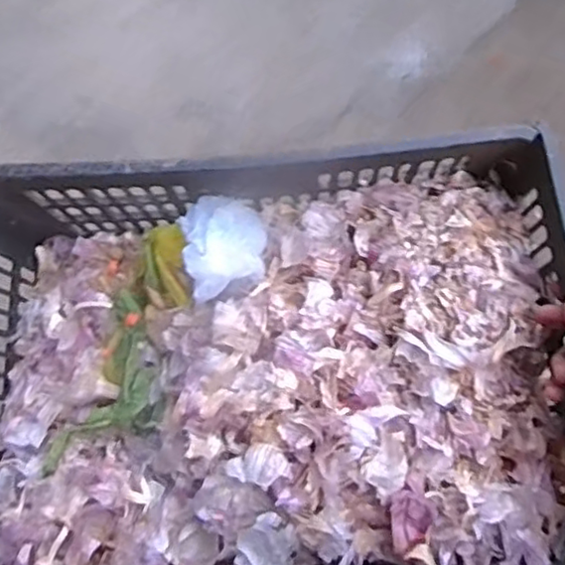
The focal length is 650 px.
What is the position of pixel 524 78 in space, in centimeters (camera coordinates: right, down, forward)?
(64.5, -53.9, 164.6)

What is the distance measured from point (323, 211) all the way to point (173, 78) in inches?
60.05

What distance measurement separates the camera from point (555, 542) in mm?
505

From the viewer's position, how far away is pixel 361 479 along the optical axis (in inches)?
19.76

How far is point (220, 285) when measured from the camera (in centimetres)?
52.8

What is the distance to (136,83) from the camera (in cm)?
195.7

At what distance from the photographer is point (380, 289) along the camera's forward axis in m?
0.533

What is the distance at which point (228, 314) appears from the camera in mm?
543

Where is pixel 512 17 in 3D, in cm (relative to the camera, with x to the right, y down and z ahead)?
(61.9, -71.0, 164.2)

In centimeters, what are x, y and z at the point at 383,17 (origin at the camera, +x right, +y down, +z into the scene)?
(29.1, -76.3, 177.8)

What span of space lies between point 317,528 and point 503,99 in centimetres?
145.6

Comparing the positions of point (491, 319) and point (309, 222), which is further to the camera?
point (309, 222)

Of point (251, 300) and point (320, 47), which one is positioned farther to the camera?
point (320, 47)

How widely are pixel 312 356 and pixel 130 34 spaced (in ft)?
5.918

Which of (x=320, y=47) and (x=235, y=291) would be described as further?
(x=320, y=47)

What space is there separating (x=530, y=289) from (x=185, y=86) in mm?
1592

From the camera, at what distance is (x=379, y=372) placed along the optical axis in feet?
1.699

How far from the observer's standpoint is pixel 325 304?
534mm

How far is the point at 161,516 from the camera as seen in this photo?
0.566 meters

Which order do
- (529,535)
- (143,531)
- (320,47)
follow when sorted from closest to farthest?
(529,535)
(143,531)
(320,47)

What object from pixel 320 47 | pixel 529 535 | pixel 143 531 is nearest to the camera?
pixel 529 535

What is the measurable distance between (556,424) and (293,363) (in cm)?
20.6

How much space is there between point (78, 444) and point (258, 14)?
1.659 meters
